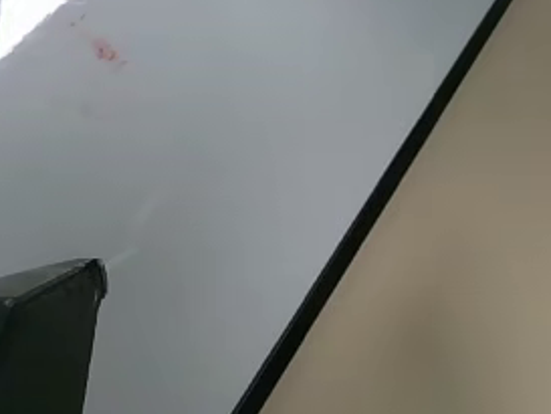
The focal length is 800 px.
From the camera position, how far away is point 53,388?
0.083m

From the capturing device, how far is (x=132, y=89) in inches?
6.38

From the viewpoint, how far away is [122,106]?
160 millimetres

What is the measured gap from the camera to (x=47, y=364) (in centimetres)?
8.2
